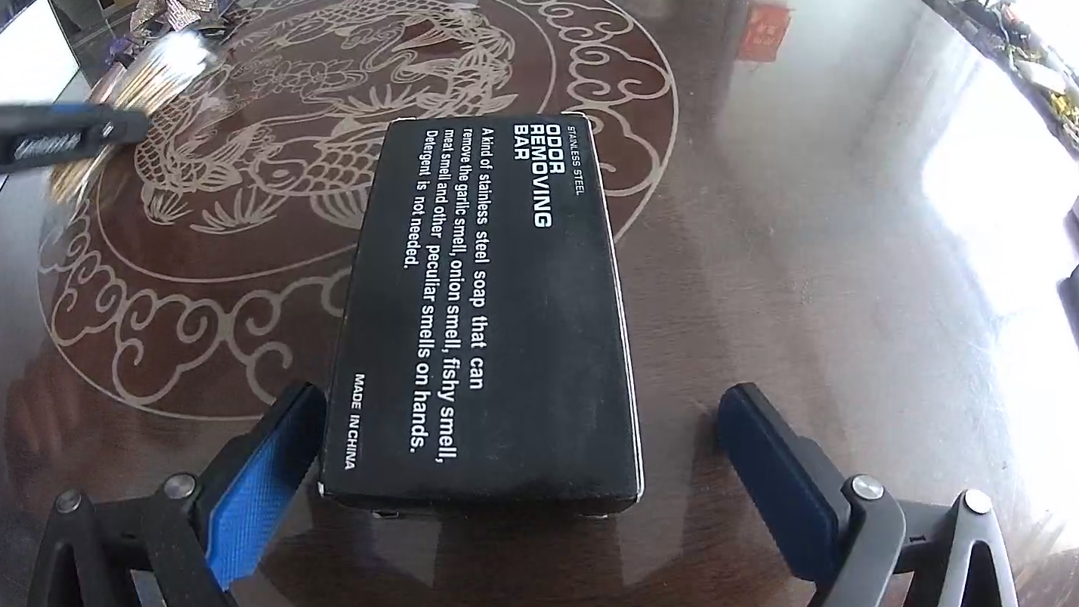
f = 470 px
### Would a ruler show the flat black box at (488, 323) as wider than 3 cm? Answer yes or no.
yes

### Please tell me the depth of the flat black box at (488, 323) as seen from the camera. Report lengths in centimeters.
About 9.7 cm.

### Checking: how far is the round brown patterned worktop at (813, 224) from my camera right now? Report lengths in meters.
Estimated at 0.151 m.

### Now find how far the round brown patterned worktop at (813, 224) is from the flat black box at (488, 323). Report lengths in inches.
My estimate is 5.2 in.

